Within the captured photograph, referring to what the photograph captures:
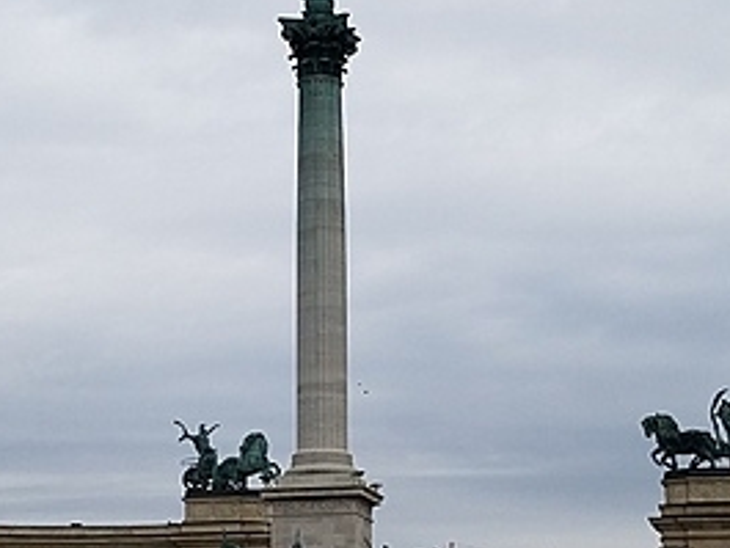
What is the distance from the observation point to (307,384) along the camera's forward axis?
58.5m

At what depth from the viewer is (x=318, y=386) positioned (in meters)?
58.2

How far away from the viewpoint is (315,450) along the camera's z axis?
57868 mm

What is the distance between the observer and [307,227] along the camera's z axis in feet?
196

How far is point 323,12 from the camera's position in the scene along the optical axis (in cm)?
6279

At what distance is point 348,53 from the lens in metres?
62.2

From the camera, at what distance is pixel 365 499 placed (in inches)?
2253

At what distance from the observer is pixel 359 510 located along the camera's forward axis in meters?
56.8
